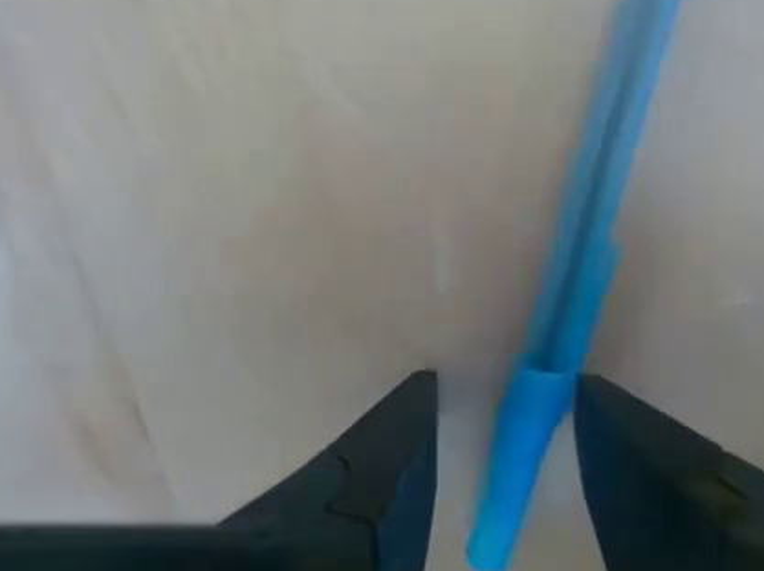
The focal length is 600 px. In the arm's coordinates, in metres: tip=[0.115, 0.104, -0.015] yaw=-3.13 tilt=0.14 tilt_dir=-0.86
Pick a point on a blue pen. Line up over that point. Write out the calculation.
Blue pen: at (583, 264)
Spot straight below the gripper: (511, 404)
Gap right in the picture ≈ 0.011 m
Gap up in the picture ≈ 0.026 m
Picture right, in the arm's axes = (cos(yaw), sin(yaw)) = (cos(-3.13), sin(-3.13)) = (-1.000, -0.012)
Picture up, in the arm's axes = (-sin(yaw), cos(yaw)) = (0.012, -1.000)
Move = gap right * picture right + gap up * picture up = 0.011 * (-1.000, -0.012) + 0.026 * (0.012, -1.000) = (-0.011, -0.026) m
Goal = tip + move = (0.115, 0.104) + (-0.011, -0.026) = (0.104, 0.078) m
Length of the move = sqrt((-0.011)^2 + (-0.026)^2) = 0.028 m
Lined up before moving (within 0.02 m)? 0.028 >= 0.02, so no
